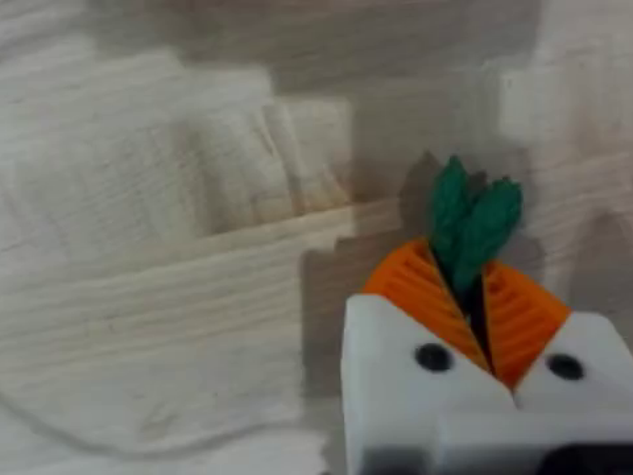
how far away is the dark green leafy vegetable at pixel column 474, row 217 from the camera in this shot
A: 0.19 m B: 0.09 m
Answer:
A
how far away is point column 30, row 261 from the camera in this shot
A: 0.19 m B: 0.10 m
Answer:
A
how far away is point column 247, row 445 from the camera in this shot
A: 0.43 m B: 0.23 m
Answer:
B
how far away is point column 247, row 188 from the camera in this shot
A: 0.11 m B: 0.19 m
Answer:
B
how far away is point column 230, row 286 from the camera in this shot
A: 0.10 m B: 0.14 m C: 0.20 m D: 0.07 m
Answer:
C
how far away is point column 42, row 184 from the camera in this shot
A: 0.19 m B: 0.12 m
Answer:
A
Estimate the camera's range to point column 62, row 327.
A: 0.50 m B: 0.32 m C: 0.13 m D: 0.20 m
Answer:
D
